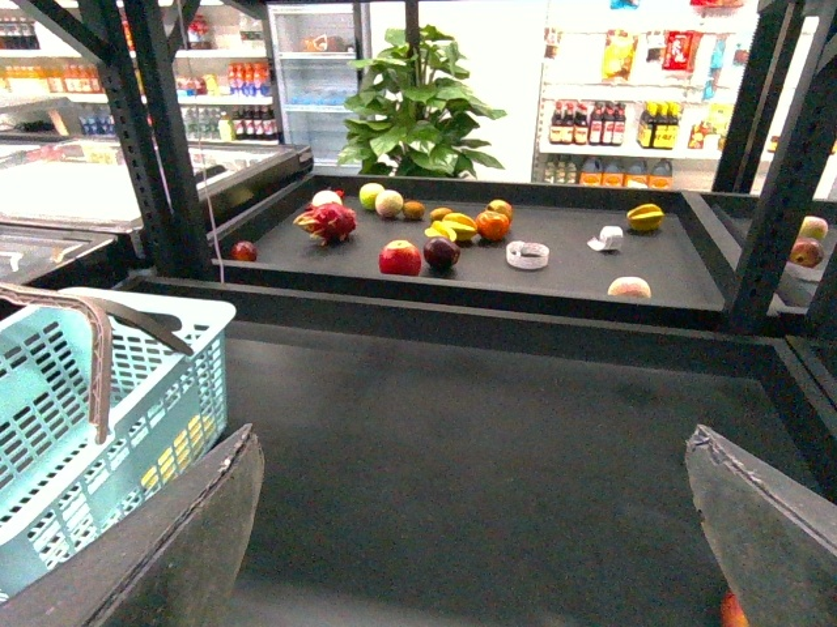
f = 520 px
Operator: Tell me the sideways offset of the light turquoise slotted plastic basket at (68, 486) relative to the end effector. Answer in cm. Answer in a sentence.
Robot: In the left-right direction, the light turquoise slotted plastic basket at (68, 486) is displaced from the claw by 29.0 centimetres left.
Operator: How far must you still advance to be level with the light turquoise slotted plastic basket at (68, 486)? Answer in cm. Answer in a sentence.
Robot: Measured along the approach axis, the fingertips are short of the light turquoise slotted plastic basket at (68, 486) by 21.4 centimetres.
